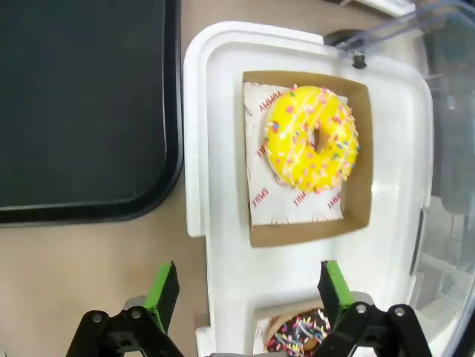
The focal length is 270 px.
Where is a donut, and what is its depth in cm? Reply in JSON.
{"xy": [307, 109], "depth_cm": 20.7}
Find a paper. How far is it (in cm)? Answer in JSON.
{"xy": [276, 204], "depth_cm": 25.1}
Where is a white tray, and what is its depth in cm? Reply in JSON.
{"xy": [248, 279], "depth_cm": 25.5}
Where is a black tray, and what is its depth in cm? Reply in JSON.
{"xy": [91, 150], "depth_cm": 20.5}
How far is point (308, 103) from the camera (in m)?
0.21
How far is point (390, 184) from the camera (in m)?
0.29
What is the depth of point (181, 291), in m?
0.24
